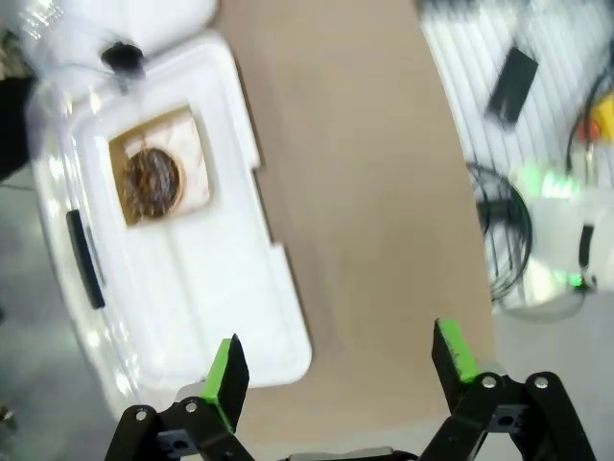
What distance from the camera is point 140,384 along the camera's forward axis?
0.43 m

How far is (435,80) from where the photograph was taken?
397 mm

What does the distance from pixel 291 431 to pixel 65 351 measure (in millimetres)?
1523

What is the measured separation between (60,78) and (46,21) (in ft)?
0.47

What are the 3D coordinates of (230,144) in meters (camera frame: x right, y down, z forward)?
(-0.085, -0.114, 0.411)

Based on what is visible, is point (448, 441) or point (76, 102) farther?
point (76, 102)

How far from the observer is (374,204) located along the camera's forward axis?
0.42 meters

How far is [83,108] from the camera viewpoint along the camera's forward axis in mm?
409

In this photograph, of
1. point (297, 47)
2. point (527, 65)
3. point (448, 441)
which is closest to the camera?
point (448, 441)

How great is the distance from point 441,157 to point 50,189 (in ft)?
1.80

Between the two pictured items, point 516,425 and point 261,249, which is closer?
point 516,425

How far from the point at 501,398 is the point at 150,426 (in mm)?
106

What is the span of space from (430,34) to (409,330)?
507 mm

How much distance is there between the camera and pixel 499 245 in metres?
0.51

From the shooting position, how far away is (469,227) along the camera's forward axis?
1.353 feet

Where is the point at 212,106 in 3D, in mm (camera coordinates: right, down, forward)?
(-109, -164, 405)

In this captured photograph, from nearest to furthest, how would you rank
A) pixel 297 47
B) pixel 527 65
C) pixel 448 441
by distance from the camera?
pixel 448 441 < pixel 297 47 < pixel 527 65

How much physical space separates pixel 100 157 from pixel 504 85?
0.68 meters

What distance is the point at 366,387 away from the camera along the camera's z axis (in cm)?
43.4

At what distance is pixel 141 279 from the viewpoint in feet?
1.39

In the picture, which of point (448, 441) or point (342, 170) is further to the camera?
point (342, 170)

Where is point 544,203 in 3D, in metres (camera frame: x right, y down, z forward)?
(0.401, -0.057, 0.472)

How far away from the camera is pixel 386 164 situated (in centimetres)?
41.2
